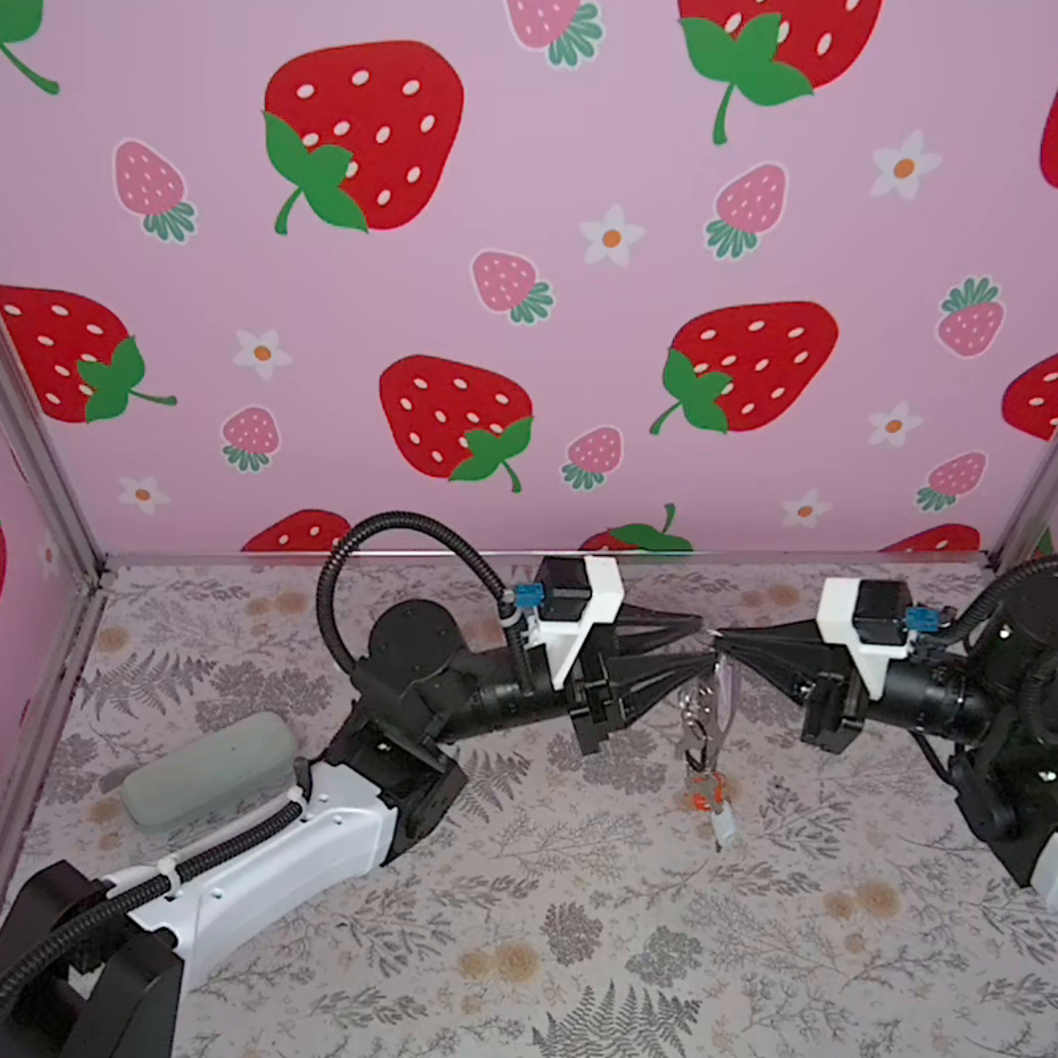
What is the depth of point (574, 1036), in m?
0.868
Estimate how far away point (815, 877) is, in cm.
96.7
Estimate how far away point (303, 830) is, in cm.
55.7
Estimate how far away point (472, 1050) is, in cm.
86.2
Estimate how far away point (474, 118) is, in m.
0.876
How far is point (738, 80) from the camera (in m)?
0.847
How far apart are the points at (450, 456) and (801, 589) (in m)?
0.469
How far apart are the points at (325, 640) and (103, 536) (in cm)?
81.0
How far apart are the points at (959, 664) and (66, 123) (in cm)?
86.6
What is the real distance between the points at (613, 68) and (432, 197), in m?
0.199
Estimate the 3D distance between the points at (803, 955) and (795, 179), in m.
0.735
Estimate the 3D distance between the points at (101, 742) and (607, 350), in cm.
70.6
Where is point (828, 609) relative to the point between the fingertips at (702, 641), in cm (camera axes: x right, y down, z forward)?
5.4, -1.8, -9.1
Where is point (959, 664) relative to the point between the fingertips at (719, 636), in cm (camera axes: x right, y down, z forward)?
14.2, 1.9, -5.0
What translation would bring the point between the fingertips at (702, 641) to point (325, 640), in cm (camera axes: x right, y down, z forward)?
-24.0, 0.0, -9.5
